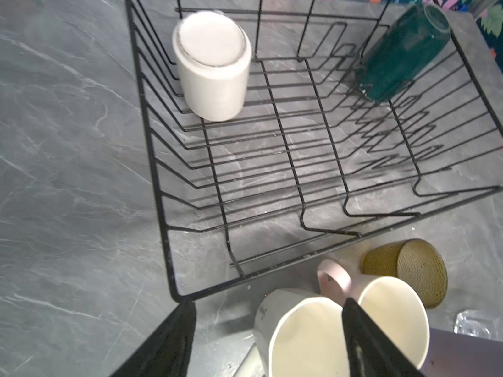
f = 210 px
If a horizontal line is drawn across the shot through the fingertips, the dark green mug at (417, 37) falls above it.
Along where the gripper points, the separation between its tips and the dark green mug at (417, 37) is 0.276 m.
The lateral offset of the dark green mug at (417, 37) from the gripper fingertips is 0.195 m to the right.
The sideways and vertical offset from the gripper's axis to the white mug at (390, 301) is 0.128 m to the right and 0.117 m down.
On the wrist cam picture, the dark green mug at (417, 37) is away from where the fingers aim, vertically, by 0.132 m up.
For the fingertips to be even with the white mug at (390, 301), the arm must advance 0.090 m.
